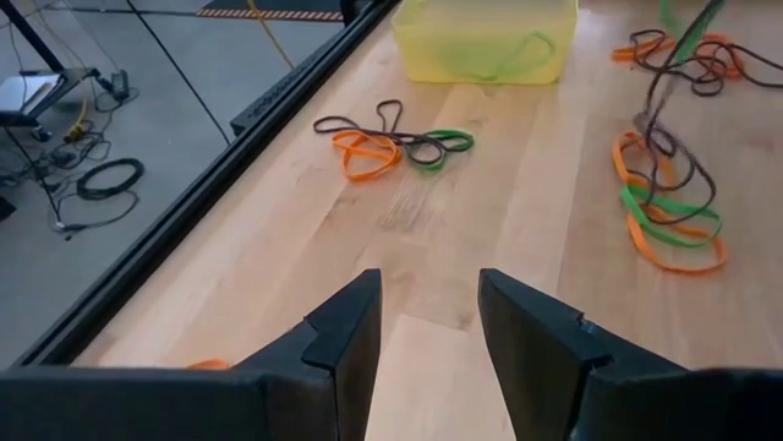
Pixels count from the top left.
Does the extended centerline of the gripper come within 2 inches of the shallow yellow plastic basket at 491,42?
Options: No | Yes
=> No
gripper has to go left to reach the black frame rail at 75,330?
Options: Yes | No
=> Yes
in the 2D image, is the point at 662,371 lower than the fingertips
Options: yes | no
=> yes
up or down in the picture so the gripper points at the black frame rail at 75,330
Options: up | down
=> down
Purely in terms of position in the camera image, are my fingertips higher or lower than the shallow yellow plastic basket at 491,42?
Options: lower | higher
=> lower
